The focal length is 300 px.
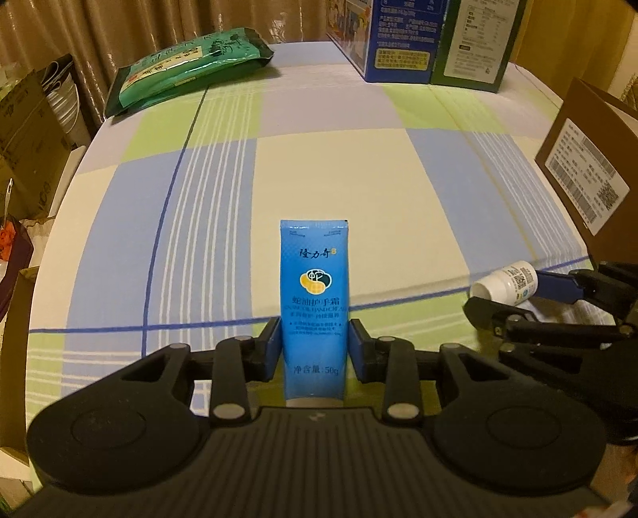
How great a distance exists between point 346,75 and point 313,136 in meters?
0.147

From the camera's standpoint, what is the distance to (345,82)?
12.47 inches

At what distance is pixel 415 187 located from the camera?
224mm

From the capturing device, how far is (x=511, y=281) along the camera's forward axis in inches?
6.19

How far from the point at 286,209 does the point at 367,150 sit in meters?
0.097

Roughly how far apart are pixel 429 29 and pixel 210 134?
0.281 meters

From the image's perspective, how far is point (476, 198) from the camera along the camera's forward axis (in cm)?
22.0

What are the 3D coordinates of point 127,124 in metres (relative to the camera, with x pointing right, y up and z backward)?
(-0.225, 0.156, -0.277)

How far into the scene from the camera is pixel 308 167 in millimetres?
233

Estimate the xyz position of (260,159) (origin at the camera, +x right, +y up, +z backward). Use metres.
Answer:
(-0.047, 0.080, -0.238)

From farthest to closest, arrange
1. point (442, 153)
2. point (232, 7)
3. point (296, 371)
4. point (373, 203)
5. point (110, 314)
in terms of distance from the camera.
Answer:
1. point (232, 7)
2. point (442, 153)
3. point (373, 203)
4. point (110, 314)
5. point (296, 371)

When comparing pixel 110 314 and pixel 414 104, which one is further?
pixel 414 104

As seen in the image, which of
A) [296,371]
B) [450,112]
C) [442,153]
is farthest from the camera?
[450,112]

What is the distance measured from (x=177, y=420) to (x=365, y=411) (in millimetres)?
43

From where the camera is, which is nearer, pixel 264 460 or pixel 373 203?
pixel 264 460

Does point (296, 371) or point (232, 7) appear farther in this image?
point (232, 7)

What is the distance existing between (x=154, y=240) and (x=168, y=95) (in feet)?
0.738

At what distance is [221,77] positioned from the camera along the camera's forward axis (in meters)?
0.306

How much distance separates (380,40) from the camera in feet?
0.881

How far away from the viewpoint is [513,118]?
0.993 ft

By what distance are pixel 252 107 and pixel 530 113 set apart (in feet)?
1.289

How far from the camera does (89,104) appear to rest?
0.911 meters

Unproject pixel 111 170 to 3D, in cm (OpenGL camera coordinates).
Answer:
(-20.4, 8.4, -23.5)
